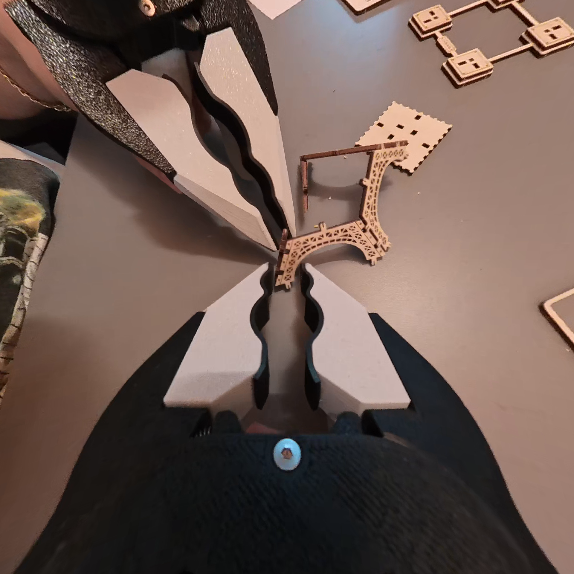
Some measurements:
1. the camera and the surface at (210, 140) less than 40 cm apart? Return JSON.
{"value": true}
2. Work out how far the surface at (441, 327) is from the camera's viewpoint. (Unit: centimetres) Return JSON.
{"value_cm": 13.4}
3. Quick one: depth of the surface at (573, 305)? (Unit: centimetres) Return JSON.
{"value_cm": 12.7}
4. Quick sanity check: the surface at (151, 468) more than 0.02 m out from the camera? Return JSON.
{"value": true}
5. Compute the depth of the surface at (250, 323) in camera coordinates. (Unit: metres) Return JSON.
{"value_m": 0.089}
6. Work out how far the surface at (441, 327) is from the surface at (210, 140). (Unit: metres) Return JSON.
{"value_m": 0.217}
